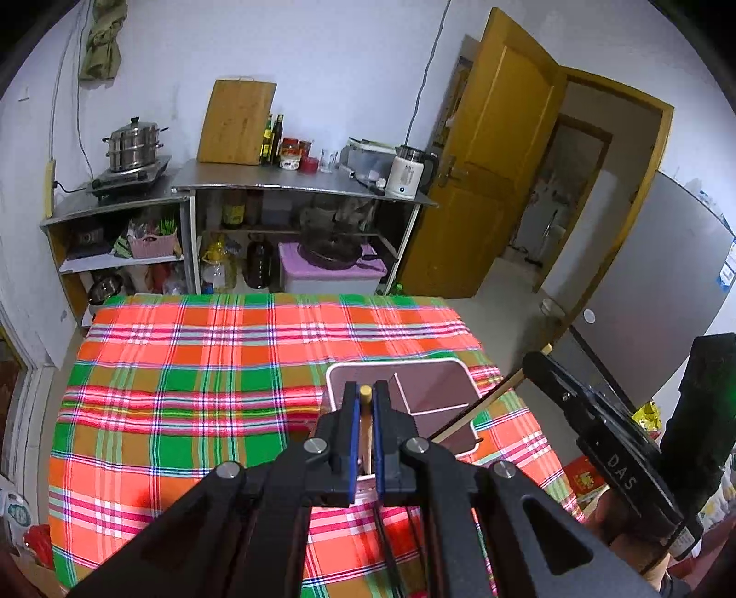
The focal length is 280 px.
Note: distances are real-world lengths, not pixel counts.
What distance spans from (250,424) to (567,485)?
1.615 ft

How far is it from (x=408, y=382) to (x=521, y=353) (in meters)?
1.831

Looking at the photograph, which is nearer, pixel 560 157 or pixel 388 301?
pixel 388 301

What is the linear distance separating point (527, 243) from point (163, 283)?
12.821ft

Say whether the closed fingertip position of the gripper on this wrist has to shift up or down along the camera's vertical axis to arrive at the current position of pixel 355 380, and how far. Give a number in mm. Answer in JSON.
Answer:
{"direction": "down", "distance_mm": 24}

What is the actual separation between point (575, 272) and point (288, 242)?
262.9cm

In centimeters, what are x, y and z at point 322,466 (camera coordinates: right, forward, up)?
(-1.2, 7.3, -4.4)

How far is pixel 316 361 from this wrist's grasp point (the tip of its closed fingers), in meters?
0.288

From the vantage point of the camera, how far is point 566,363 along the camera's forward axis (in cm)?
92.7

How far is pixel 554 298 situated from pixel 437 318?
105.32 inches

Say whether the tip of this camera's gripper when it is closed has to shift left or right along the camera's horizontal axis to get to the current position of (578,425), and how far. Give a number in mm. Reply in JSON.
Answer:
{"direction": "right", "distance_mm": 109}

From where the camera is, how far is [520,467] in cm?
33.3

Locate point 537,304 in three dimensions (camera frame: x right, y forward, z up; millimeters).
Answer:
(1749, 2451, 120)

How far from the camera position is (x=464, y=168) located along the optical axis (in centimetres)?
127.8

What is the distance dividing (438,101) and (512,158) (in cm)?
55.8

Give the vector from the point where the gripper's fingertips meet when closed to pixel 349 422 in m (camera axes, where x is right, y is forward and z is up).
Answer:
(-0.005, -0.039, -0.001)

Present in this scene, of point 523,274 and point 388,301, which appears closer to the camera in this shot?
point 388,301

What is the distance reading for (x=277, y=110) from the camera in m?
1.066

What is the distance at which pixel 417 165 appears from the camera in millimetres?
1097

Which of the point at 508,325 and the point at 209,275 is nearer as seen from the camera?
the point at 209,275

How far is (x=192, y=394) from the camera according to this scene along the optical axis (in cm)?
30.4

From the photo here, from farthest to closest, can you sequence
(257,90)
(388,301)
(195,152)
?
(195,152), (257,90), (388,301)

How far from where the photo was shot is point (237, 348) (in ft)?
1.288

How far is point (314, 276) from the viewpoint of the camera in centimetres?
127.1

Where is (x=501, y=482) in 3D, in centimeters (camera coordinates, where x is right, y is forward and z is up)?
(3.7, 6.1, -4.5)

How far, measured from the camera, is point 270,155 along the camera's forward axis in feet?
3.848

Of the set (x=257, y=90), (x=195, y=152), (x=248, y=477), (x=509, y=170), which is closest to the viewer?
(x=248, y=477)
